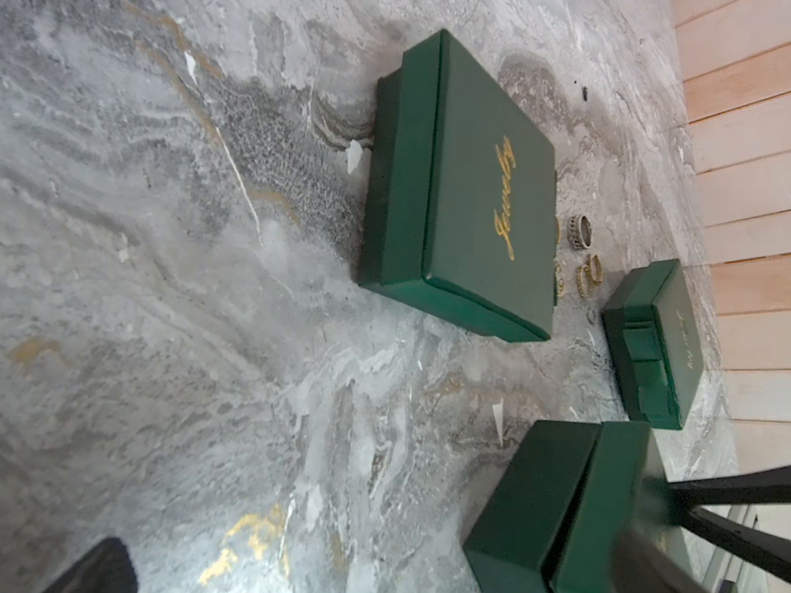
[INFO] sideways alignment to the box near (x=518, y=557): right 55 mm
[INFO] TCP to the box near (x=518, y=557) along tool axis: 54 mm
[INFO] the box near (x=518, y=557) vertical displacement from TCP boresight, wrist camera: down 78 mm
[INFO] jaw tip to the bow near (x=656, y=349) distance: 271 mm
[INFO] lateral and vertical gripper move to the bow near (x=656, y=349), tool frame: right 178 mm, down 82 mm
